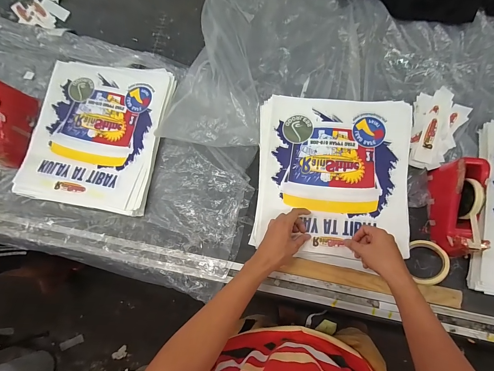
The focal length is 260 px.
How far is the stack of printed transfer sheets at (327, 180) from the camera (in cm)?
60.5
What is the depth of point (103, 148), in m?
0.68
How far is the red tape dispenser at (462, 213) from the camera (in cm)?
56.2
